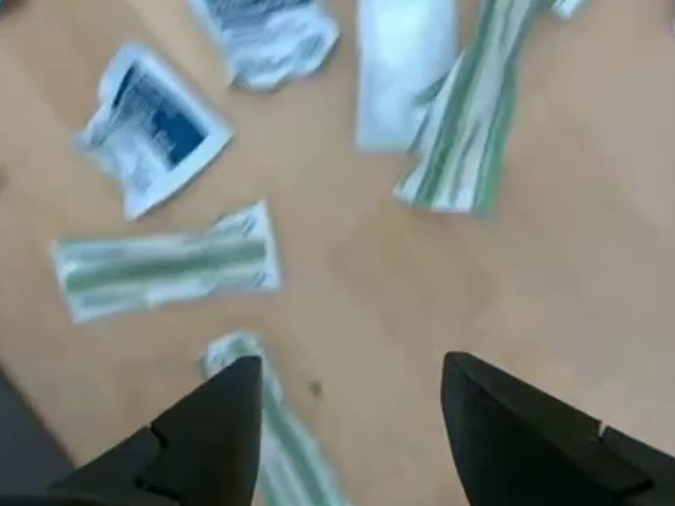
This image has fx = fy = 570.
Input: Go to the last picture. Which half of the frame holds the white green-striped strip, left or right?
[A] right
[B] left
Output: [B]
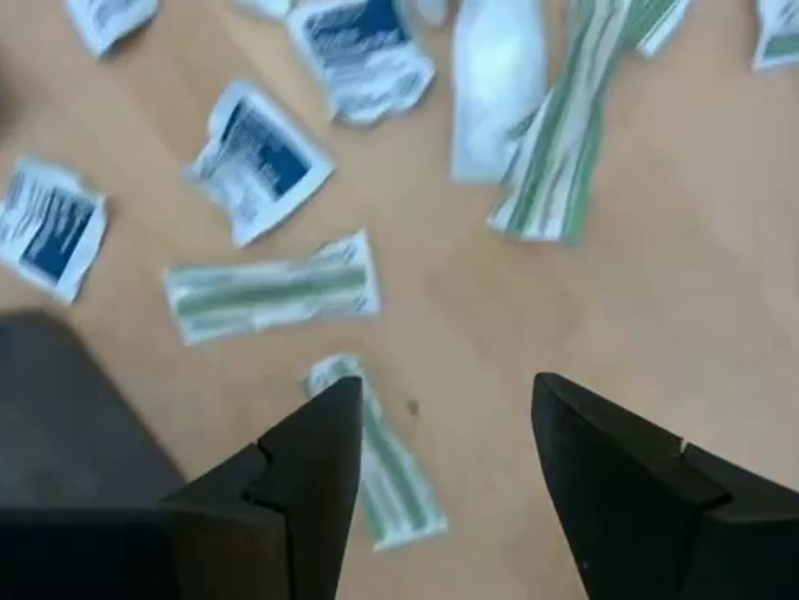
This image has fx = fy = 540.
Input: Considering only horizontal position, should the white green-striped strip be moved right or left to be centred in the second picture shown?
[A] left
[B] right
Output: [B]
